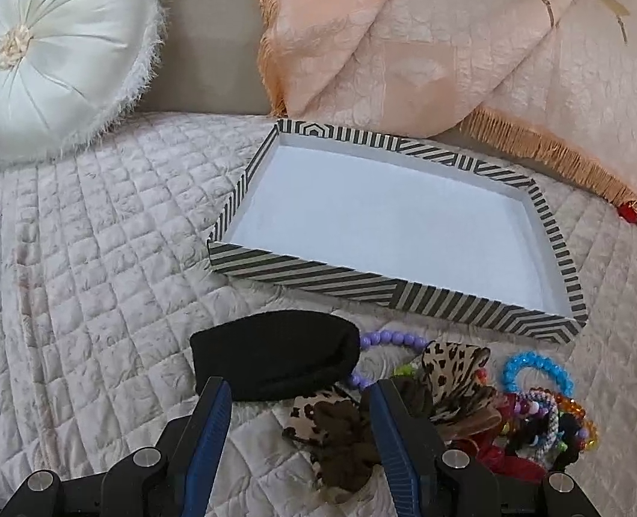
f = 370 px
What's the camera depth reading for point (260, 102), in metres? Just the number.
0.543
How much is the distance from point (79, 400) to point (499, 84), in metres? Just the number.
0.582
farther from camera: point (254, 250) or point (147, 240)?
point (147, 240)
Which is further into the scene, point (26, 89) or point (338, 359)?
point (26, 89)
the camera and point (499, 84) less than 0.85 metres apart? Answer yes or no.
yes
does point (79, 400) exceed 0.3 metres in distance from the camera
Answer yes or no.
no
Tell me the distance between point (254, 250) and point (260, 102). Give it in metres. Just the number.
0.368
